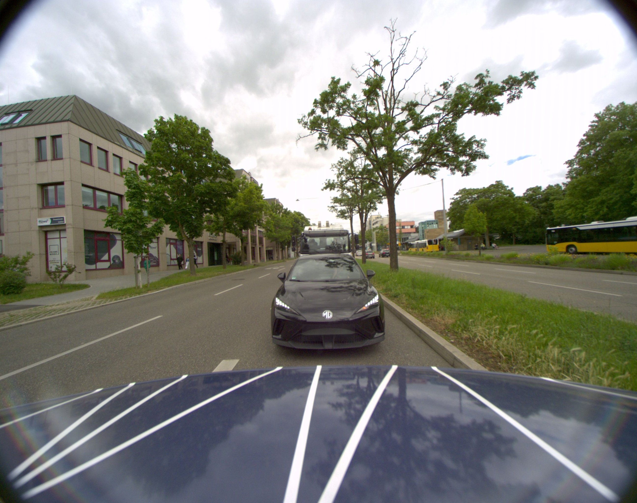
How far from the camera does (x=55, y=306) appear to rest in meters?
9.08

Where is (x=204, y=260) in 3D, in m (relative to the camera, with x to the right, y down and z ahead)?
(-15.65, 0.83, 30.27)

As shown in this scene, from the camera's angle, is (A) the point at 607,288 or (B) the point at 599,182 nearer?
(A) the point at 607,288

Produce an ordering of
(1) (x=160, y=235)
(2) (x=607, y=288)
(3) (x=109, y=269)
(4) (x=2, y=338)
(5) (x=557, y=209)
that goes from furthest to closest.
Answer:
(5) (x=557, y=209) → (3) (x=109, y=269) → (1) (x=160, y=235) → (2) (x=607, y=288) → (4) (x=2, y=338)

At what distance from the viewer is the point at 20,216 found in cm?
1578

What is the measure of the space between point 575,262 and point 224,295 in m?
20.4

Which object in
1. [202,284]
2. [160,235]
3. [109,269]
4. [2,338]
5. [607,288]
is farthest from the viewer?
[109,269]

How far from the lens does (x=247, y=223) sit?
1065 inches

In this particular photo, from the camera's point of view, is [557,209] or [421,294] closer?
[421,294]

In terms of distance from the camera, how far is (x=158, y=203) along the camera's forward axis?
16821 millimetres

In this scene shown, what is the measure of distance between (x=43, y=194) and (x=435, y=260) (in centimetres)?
3669

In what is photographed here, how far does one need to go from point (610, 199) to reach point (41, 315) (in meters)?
41.7

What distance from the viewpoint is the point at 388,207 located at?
11960mm

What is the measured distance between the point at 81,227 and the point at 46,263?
3627 millimetres

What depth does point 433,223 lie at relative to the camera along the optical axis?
2714 inches

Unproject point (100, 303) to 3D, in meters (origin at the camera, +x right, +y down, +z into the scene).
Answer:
(-8.84, 1.99, 9.04)

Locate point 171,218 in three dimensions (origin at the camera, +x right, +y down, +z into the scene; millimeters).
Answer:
(-11434, -2738, 17271)

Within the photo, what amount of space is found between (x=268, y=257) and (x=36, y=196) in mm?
40600

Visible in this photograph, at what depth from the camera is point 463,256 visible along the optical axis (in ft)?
86.7

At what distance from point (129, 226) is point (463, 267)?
71.2 feet

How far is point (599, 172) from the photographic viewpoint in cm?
2316

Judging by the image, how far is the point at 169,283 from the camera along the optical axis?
42.2 feet
